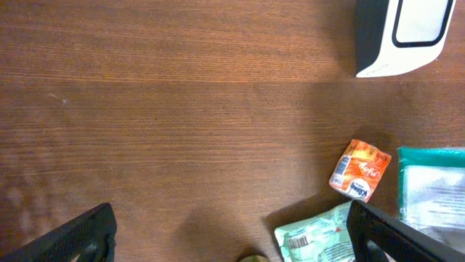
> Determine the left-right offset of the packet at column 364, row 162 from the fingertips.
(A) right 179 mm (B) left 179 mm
(A)
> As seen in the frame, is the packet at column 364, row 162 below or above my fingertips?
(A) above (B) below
(A)
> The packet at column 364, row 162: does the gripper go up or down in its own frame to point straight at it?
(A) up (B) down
(B)
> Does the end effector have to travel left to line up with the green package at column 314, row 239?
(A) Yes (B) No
(B)
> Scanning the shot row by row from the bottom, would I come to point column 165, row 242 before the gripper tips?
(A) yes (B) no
(A)
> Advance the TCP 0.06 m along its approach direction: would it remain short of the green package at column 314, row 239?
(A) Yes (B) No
(A)
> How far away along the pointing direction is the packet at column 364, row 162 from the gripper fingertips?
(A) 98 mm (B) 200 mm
(B)
